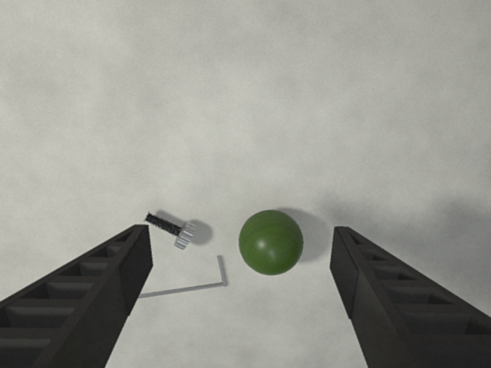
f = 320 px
Prompt: Would you need to slide right to line up with the ball?
(A) Yes (B) No
Response: A

Prompt: What's the planar correction from the current tool axis to the hex key?
(A) right: 40 mm, up: 104 mm (B) left: 40 mm, down: 104 mm (C) left: 40 mm, up: 104 mm (D) right: 40 mm, down: 104 mm
Response: B

Prompt: Along the gripper's pointing direction, how far is the fingertip plane from the ball?
(A) 72 mm (B) 49 mm (C) 106 mm
Response: A

Prompt: How much left-right adjustment before the fingers are lined up with the bolt?
(A) left: 48 mm (B) right: 48 mm
Response: A

Prompt: vertical offset of pixel [411, 9] from the tool axis in the gripper frame?
(A) up: 87 mm (B) down: 87 mm
Response: A

Prompt: Let me know if pixel [165, 366] or pixel [52, 189] is nearer to the fingertips.
(A) pixel [165, 366] (B) pixel [52, 189]
Response: B

Prompt: Estimate depth: the bolt.
(A) 218 mm (B) 844 mm (C) 429 mm
Response: A

